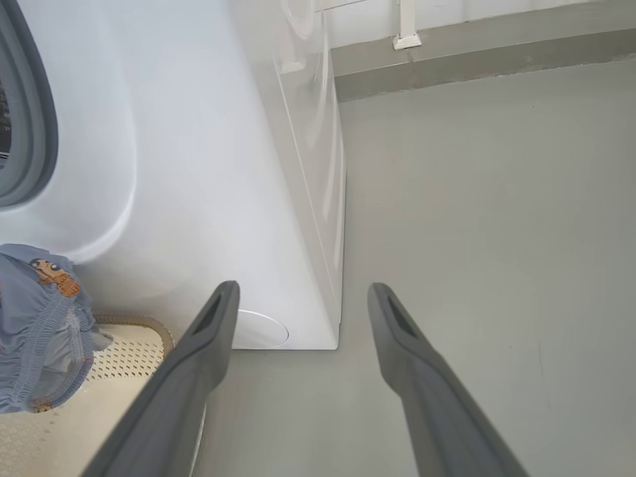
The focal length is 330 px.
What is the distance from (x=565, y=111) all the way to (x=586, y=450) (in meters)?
0.633

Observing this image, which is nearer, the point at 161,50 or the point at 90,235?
the point at 161,50

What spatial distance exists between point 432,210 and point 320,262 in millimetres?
331

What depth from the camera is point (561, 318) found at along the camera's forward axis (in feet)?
1.342

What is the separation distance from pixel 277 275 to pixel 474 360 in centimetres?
27.1

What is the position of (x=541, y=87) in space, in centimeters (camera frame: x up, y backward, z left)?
(34.3, -74.8, -50.6)

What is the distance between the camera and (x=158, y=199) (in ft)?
0.759

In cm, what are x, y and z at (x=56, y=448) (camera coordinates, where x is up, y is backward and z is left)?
(-29.4, -40.9, 36.4)

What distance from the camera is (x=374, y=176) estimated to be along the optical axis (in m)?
0.652

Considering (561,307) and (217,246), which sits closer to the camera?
(217,246)

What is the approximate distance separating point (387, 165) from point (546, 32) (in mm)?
529

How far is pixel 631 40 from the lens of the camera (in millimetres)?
747

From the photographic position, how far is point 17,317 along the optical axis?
229 millimetres

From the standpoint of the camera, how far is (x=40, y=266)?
254 millimetres

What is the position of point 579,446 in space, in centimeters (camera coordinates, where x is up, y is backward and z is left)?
(-20.7, -32.3, -25.9)

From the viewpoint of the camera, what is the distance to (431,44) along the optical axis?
33.14 inches

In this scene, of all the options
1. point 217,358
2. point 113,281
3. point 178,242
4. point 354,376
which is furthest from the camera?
point 354,376

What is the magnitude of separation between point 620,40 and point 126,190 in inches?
42.24

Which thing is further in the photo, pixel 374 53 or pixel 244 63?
pixel 374 53

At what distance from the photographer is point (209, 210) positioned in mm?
237

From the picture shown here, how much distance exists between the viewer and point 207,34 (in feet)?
0.491

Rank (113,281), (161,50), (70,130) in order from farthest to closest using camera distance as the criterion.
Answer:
(113,281), (70,130), (161,50)

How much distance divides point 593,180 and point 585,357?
0.319m
